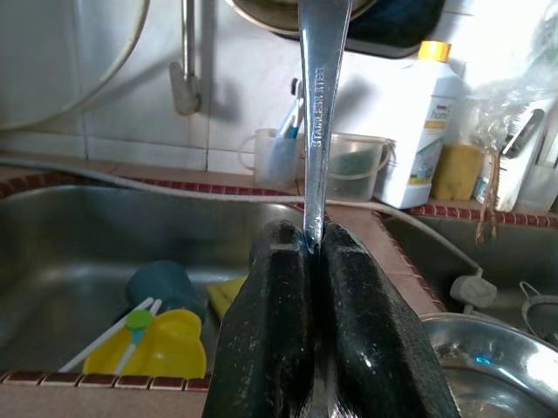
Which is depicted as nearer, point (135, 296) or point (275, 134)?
point (135, 296)

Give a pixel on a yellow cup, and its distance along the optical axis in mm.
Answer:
(169,345), 353 mm

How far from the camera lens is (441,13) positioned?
479 millimetres

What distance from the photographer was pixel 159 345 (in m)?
0.35

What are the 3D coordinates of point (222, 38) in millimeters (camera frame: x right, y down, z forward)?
(-87, -243, 504)

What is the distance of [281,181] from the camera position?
526 millimetres

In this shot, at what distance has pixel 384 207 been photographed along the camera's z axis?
1.632 feet

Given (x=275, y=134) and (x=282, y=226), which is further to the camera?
(x=275, y=134)

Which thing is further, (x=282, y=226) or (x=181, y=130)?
(x=181, y=130)

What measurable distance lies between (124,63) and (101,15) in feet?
0.26

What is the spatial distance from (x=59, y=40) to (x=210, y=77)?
0.21m

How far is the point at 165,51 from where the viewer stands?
50.5 centimetres

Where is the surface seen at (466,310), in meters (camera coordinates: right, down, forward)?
(0.288, 0.162, 0.548)

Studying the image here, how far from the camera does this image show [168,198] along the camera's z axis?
0.50 m

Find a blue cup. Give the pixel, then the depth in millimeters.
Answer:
(160, 283), 432 millimeters

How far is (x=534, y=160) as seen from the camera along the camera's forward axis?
545 millimetres

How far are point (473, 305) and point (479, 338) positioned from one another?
358mm

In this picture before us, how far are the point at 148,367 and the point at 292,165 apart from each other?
0.32 m

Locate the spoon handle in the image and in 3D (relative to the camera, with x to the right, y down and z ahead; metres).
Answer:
[321,104], at (0.010, -0.027, 0.093)

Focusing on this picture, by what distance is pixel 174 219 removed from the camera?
1.660 ft
